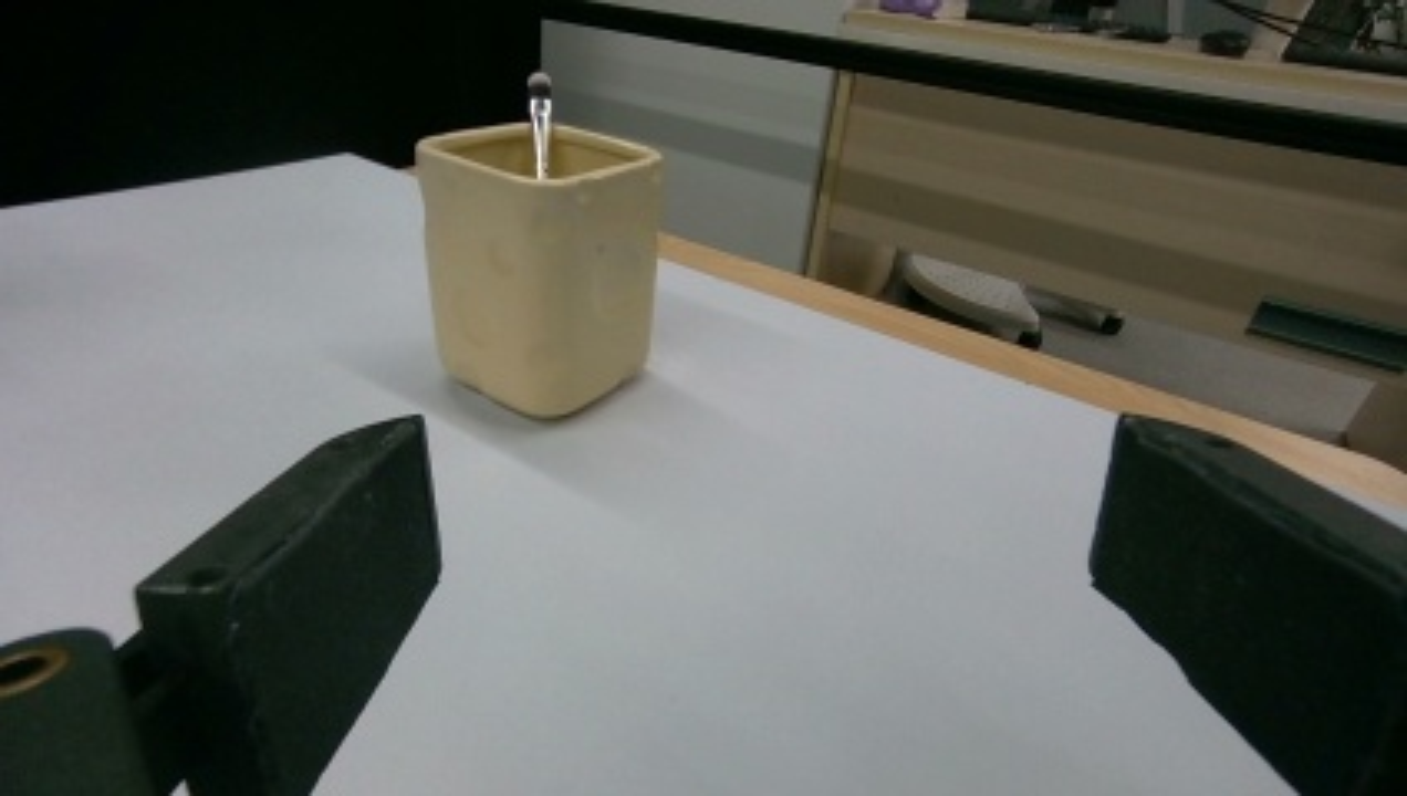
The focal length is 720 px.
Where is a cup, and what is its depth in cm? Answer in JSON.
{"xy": [539, 243], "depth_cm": 27.0}
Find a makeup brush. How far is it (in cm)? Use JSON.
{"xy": [539, 84], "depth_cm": 33.1}
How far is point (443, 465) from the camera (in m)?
0.288
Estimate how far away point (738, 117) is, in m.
1.528
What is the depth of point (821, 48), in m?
1.080
